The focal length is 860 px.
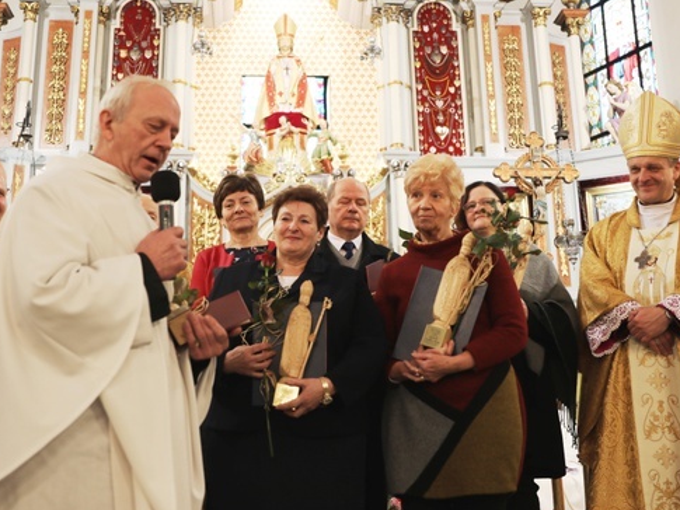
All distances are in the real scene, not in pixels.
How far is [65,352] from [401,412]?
1229mm

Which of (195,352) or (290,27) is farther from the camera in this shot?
(290,27)

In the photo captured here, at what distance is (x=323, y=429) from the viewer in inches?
101

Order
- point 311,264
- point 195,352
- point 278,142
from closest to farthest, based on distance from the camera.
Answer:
point 195,352
point 311,264
point 278,142

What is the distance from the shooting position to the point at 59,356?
1794 millimetres

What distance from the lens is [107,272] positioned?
184 cm

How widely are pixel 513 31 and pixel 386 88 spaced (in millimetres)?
1904

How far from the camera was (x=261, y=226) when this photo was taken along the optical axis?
9.12 m

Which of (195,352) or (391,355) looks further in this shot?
(391,355)

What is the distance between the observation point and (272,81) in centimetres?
1007

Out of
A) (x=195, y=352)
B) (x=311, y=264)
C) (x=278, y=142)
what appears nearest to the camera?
(x=195, y=352)

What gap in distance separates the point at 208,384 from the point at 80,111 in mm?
8317

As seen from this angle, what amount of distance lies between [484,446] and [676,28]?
8756 mm

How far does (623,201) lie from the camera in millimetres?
9839

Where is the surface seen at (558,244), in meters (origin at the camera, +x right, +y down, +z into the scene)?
(2.02, -0.10, 8.11)

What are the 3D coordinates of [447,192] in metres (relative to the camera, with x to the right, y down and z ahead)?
(0.37, -0.22, 2.97)

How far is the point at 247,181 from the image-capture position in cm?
362

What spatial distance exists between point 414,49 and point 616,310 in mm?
8029

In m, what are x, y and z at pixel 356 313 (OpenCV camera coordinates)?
(0.05, 0.18, 2.71)

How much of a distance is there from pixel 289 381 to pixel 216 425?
33cm

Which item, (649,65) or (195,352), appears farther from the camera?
(649,65)

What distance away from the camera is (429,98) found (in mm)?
10501

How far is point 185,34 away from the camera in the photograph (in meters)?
10.3
